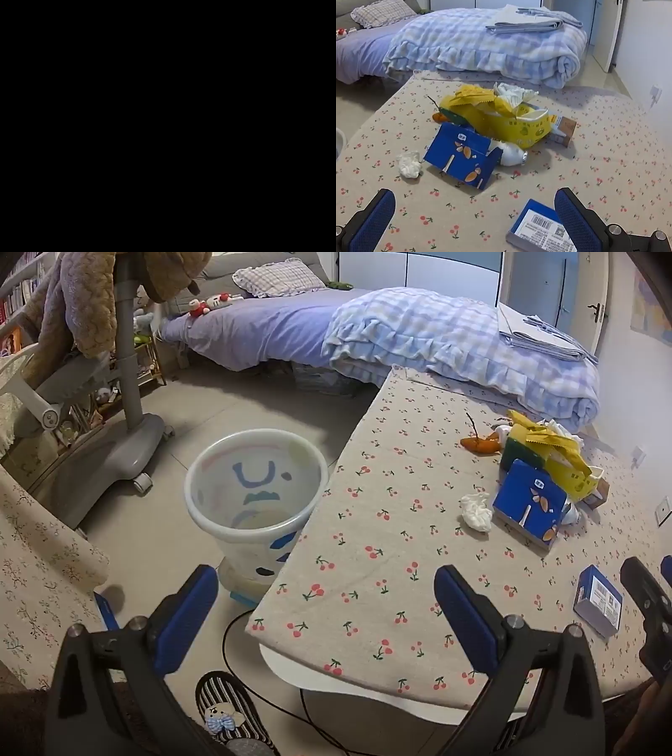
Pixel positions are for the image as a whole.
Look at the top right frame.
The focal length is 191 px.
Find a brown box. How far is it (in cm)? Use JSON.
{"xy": [566, 130], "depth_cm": 30.3}
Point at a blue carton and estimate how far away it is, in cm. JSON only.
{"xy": [463, 157], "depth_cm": 27.0}
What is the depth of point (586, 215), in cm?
7.3
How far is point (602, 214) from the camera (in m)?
0.22
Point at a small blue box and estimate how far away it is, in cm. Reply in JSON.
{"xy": [546, 233], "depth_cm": 18.7}
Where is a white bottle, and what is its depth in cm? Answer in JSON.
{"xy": [512, 155], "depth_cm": 28.3}
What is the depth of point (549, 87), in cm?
52.2
